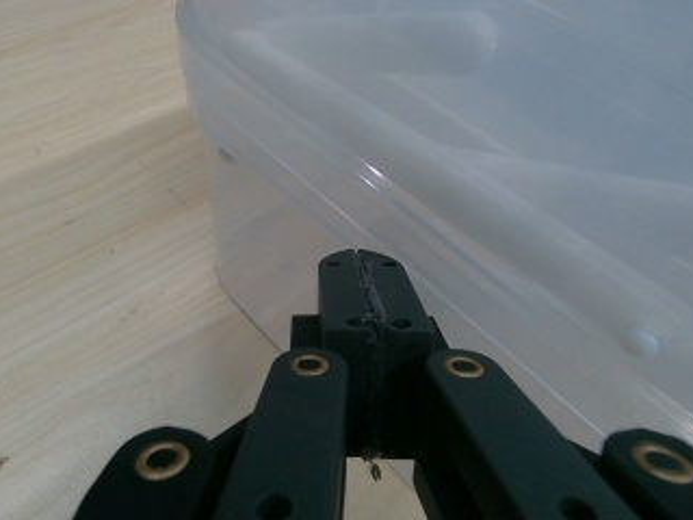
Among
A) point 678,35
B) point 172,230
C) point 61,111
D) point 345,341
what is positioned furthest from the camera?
point 678,35

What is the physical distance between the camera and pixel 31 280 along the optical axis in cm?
18.6

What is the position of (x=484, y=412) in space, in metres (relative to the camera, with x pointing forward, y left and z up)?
(0.064, -0.018, -0.020)

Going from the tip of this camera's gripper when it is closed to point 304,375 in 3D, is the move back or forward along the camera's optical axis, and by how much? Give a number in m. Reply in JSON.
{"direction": "back", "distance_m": 0.042}

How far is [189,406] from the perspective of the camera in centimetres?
16.9

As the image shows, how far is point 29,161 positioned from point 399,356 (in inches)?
8.99

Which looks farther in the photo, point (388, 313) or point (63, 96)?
point (63, 96)

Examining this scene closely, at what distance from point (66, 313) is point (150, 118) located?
0.126m

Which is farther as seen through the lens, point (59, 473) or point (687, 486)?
point (59, 473)

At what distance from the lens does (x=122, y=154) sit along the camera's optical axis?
237 mm

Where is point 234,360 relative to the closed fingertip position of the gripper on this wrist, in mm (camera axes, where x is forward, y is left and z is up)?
(69, 46, -32)

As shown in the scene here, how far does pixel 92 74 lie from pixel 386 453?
0.940ft

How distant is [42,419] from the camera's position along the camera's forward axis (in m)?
0.156

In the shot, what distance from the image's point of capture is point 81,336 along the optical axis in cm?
17.6

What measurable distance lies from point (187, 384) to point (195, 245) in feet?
0.216

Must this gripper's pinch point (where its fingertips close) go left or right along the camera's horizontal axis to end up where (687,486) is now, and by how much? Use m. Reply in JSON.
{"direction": "right", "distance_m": 0.036}

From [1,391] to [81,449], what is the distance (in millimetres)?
38

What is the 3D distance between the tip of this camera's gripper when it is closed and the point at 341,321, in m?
0.031

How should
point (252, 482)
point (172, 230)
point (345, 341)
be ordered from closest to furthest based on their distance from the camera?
point (252, 482), point (345, 341), point (172, 230)

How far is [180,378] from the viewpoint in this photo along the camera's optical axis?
175 millimetres

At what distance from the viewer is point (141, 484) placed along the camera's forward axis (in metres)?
0.052

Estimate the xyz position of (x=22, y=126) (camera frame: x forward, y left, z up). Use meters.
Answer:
(0.236, 0.171, 0.070)

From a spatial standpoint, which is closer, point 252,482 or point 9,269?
point 252,482

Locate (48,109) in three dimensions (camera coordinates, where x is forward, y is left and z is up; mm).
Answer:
(247, 164, 83)

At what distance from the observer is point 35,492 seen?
0.471 feet

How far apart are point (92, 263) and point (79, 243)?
0.043 ft

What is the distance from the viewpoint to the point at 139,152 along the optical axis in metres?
0.239
